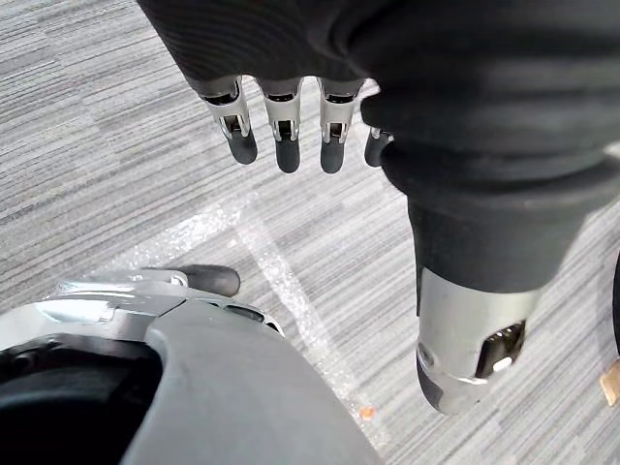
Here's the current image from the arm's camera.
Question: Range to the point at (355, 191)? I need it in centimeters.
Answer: 63.4 cm.

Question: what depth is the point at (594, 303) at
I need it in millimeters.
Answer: 845 mm.

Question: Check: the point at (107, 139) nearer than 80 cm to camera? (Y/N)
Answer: Y.

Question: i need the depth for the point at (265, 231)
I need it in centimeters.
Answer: 57.9 cm.

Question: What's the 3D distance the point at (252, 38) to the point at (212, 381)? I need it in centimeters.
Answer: 11.0 cm.

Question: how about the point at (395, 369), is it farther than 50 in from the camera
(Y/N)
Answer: N.

